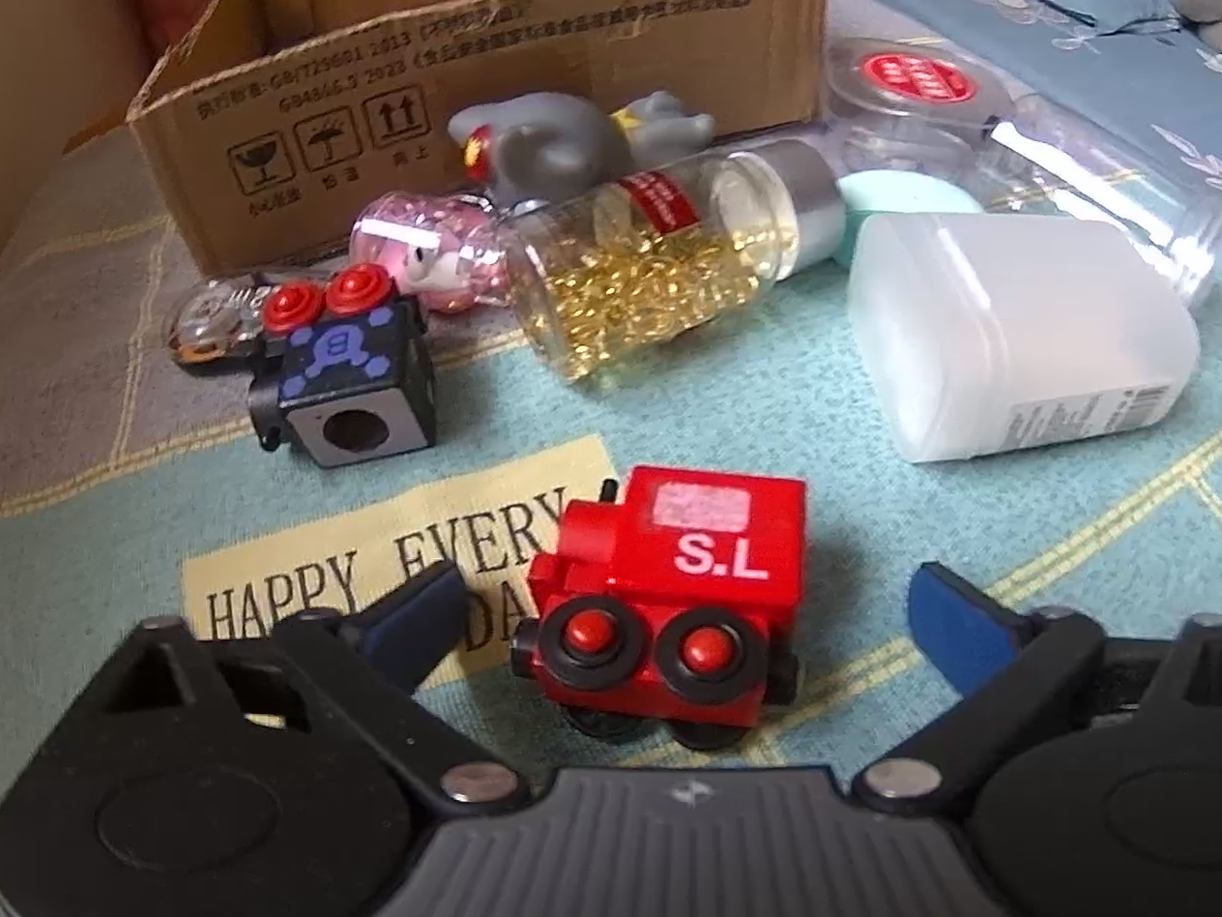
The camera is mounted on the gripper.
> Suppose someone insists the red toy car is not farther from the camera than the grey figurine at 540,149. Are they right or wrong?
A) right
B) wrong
A
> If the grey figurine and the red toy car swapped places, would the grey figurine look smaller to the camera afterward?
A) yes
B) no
B
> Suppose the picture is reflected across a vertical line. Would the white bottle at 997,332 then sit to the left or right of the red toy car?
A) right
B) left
B
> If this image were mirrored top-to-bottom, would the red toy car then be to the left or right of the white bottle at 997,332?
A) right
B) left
B
